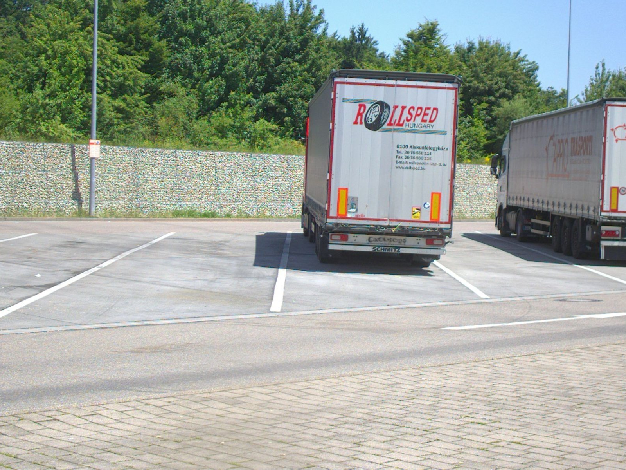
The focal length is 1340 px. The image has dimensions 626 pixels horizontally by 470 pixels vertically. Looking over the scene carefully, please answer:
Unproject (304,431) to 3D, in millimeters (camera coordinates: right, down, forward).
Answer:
(-51, 1195, 8239)

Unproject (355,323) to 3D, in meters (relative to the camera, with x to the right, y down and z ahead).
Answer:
(0.54, 1.13, 17.16)

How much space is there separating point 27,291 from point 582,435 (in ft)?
43.5

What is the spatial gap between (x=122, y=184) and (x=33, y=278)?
2695 centimetres

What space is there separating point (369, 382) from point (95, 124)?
43029 mm

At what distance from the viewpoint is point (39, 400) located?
32.7ft

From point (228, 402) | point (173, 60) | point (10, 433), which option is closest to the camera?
point (10, 433)

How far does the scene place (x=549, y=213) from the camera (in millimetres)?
41434

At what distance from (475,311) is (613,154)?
13512mm

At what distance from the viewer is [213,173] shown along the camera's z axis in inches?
2074

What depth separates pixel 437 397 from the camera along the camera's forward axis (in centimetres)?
979

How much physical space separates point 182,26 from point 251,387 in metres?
47.5

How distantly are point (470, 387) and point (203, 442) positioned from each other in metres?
3.08

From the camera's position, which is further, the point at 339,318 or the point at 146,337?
the point at 339,318

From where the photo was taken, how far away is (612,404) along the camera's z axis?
379 inches

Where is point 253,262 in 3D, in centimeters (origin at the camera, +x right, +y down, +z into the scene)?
(-126, 58, 2837)

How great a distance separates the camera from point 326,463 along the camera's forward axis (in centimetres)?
734

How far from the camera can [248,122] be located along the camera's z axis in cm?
5742

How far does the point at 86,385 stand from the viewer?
10.7 m

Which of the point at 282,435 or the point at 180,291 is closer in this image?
the point at 282,435

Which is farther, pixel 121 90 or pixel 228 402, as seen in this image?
pixel 121 90

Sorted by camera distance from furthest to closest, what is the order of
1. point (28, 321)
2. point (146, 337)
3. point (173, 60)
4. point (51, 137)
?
point (173, 60), point (51, 137), point (28, 321), point (146, 337)

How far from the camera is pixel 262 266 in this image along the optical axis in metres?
27.3
